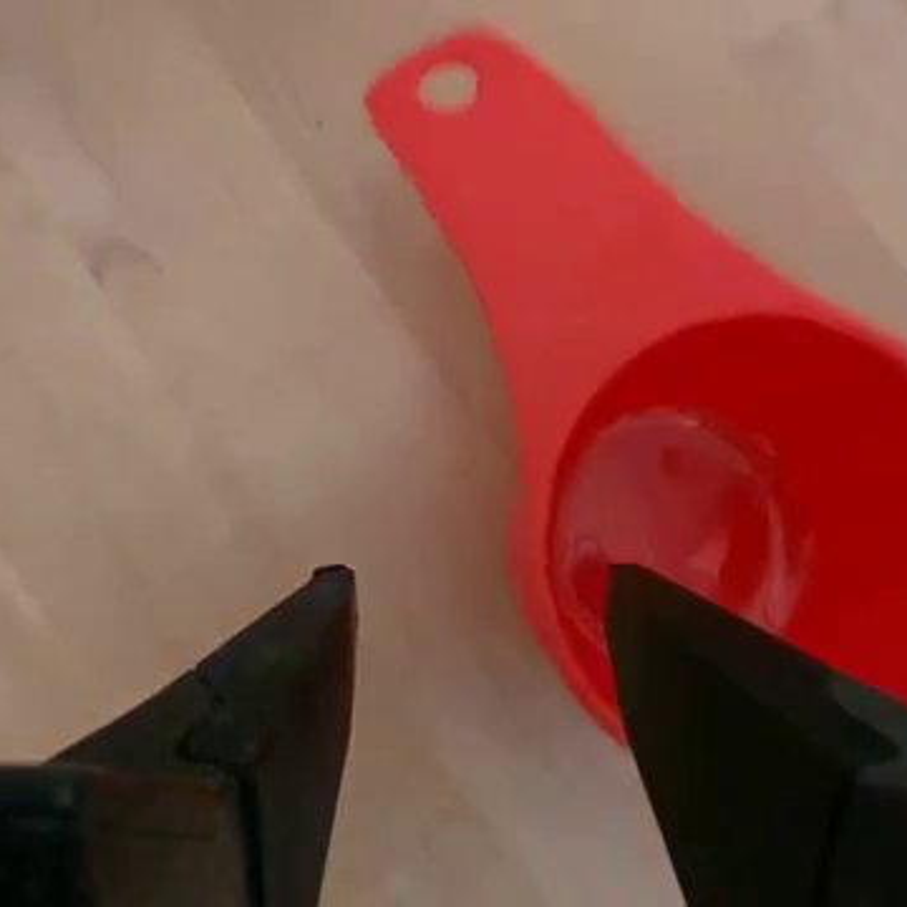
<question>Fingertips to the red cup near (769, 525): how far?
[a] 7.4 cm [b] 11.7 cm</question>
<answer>[a] 7.4 cm</answer>
